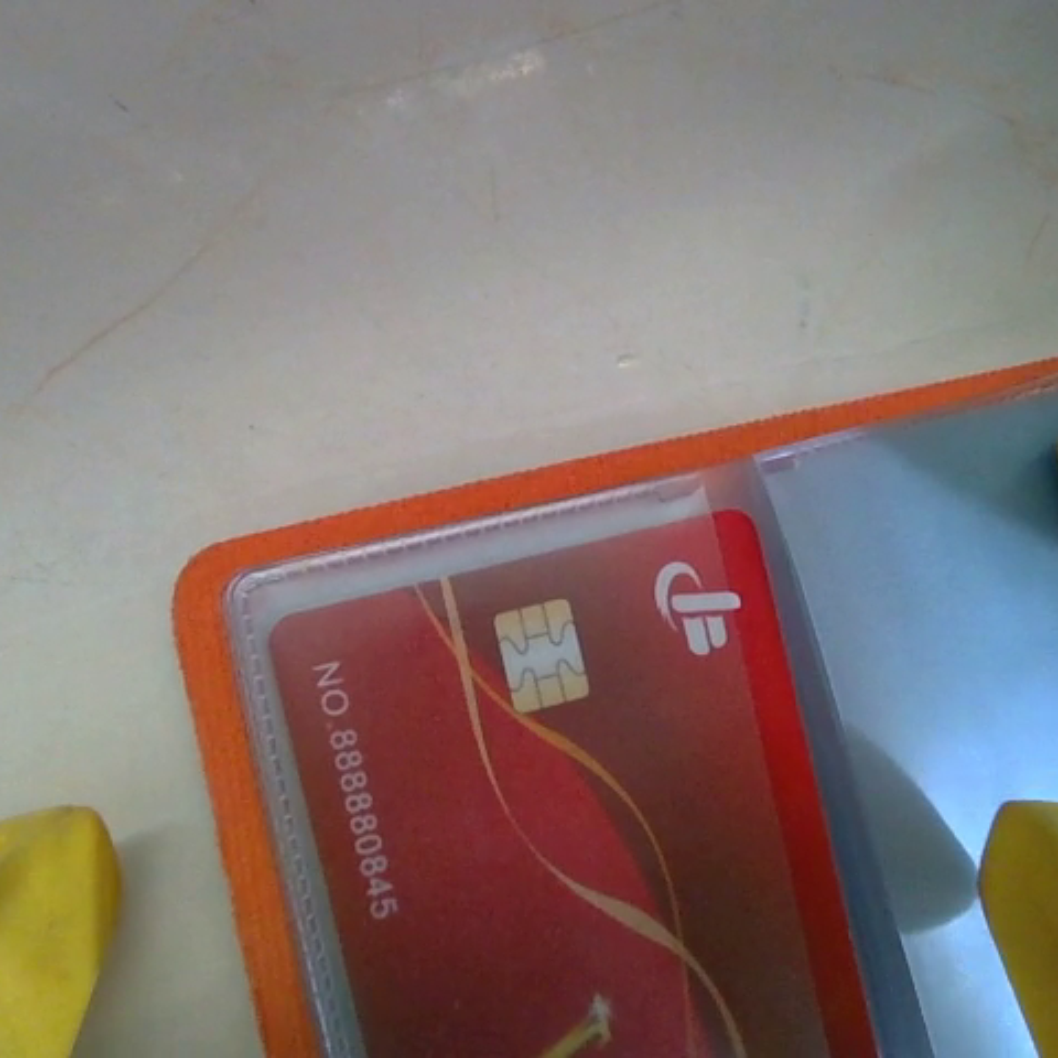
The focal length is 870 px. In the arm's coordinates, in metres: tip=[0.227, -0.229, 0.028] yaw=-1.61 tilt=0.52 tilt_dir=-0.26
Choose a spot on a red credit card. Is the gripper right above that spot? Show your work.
Red credit card: at (554, 816)
Going straight down, the gripper lands at: (537, 828)
Error right in the image ≈ 0.002 m
Error up in the image ≈ 0.001 m
Image right, in the arm's axes = (cos(yaw), sin(yaw)) = (cos(-1.61), sin(-1.61)) = (-0.039, -0.999)
Image up, in the arm's axes = (-sin(yaw), cos(yaw)) = (0.999, -0.039)
Move = error right × image right + error up × image up = 0.002 × (-0.039, -0.999) + 0.001 × (0.999, -0.039) = (0.001, -0.002) m
Goal = tip + move = (0.227, -0.229) + (0.001, -0.002) = (0.228, -0.231) m
Length of the move = √(0.001² + (-0.002)²) = 0.002 m
Lined up (within 0.02 m)? 0.002 < 0.02, so yes
